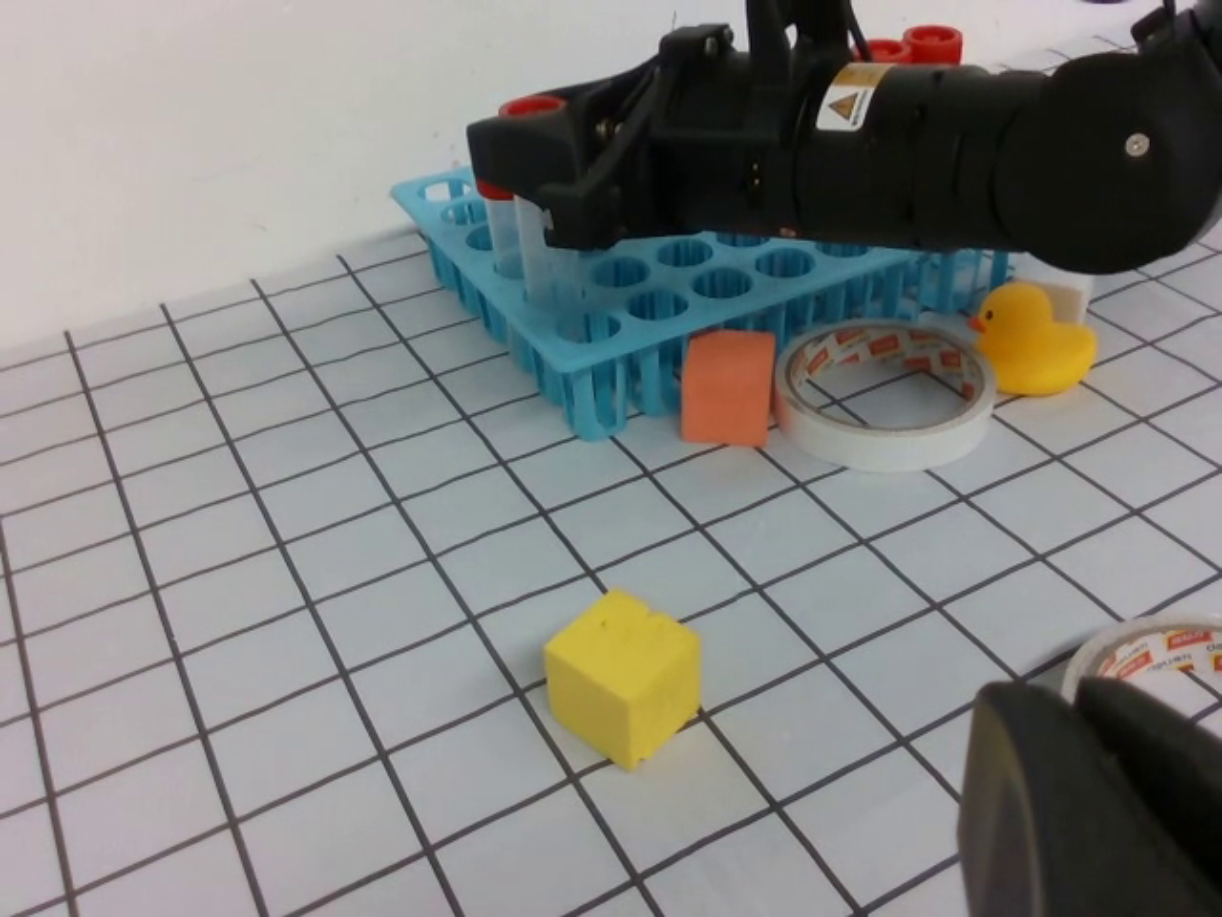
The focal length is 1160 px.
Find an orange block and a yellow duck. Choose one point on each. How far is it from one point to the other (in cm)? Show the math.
Orange block: pixel (726, 388), depth ≈ 47.9 cm
Yellow duck: pixel (1032, 342), depth ≈ 50.4 cm
Offset in the image plane ≈ 13.5 cm
Depth offset = 50.4 − 47.9 = 2.5 cm
Total distance = √(offset in the image plane² + depth offset²) = √(13.5² + 2.5²) = 13.7 cm
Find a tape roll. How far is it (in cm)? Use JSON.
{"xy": [883, 392], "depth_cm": 52.3}
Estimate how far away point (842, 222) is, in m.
0.373
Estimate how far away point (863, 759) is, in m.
0.360
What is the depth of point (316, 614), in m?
0.421
